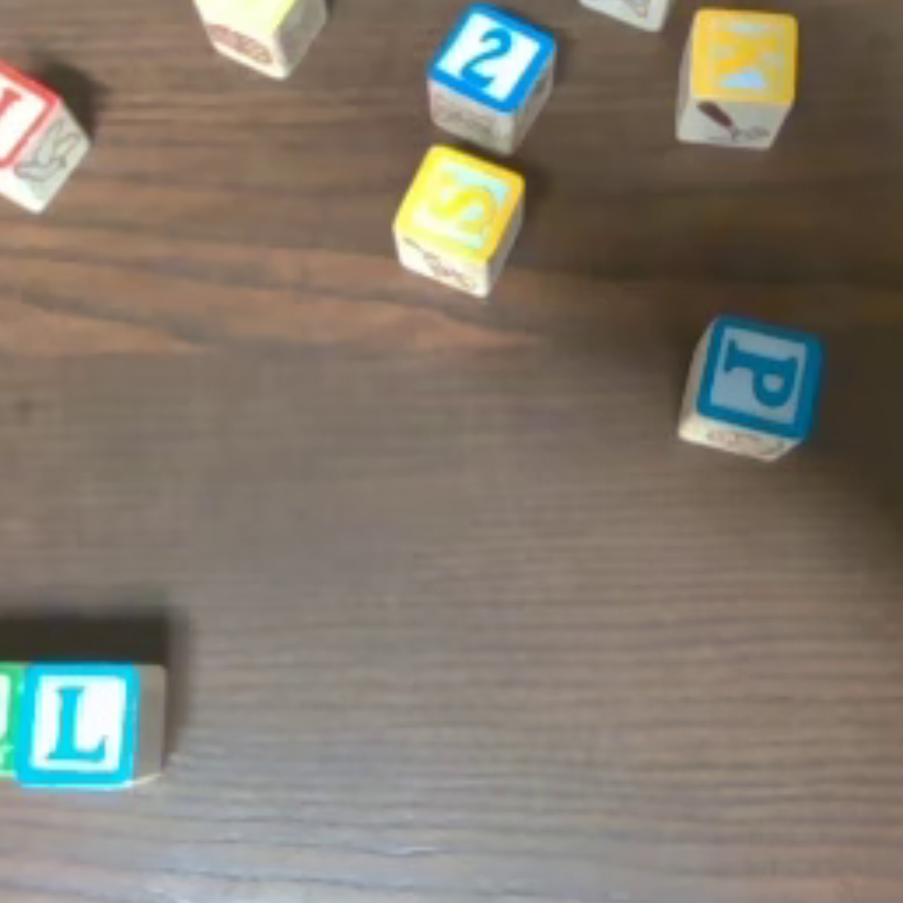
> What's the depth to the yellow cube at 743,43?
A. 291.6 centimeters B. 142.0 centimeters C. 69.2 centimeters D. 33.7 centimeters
D
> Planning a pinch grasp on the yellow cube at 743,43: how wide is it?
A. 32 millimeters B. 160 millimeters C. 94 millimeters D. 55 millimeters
A
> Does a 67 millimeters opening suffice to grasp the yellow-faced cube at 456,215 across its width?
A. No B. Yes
B
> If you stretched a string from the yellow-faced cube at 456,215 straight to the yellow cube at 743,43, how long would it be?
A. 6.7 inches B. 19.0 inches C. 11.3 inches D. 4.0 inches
D
